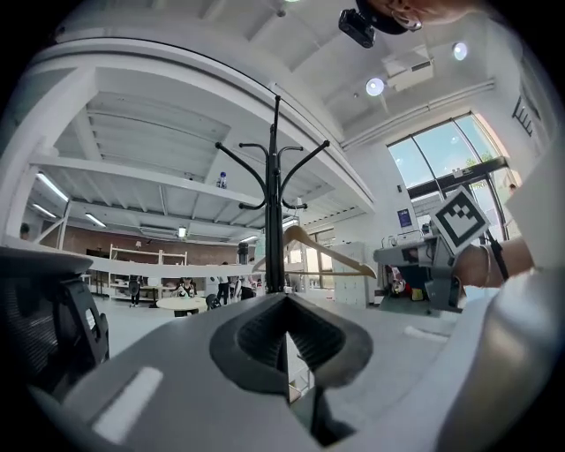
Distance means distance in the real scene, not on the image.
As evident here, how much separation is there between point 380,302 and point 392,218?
2215 mm

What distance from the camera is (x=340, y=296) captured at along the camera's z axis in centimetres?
333.0

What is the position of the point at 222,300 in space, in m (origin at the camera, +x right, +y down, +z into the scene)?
(-1.887, 2.319, 3.574)

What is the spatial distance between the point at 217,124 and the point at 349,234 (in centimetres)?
394.2

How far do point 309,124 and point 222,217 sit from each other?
1.47 metres

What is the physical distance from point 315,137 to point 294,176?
83.4cm

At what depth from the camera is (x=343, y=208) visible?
374.5 cm

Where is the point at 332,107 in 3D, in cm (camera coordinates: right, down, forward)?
(145.9, -359.2, 311.0)

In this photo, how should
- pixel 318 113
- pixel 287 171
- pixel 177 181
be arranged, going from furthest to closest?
pixel 318 113 → pixel 287 171 → pixel 177 181

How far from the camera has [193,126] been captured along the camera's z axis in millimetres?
1100

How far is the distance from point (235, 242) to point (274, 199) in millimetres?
4861

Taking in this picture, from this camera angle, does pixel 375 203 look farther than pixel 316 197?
Yes

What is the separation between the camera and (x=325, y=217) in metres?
4.40

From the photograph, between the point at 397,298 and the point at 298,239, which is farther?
the point at 397,298

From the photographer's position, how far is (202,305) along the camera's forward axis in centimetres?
192.9

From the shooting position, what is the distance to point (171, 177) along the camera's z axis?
508 millimetres

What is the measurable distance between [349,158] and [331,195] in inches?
82.90

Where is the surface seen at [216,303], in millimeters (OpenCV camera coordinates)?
(-705, 815, 1189)

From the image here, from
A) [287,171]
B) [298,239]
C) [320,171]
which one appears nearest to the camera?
[298,239]

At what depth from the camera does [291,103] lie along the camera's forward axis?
2.43 metres

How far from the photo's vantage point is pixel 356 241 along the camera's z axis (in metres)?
3.53

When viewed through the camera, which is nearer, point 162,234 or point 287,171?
point 287,171

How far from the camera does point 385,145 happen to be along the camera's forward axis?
309.9 centimetres
